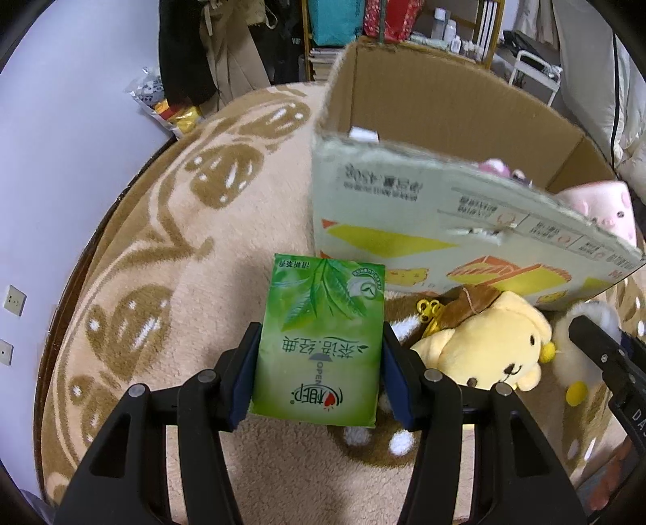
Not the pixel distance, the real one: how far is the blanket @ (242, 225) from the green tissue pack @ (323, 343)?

13.2 centimeters

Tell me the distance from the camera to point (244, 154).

25.1 centimeters

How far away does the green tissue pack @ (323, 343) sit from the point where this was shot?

9.6 centimeters

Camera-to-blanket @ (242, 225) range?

19.4 centimeters

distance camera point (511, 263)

9.9 centimeters

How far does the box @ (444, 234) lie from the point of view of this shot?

9.2 centimeters

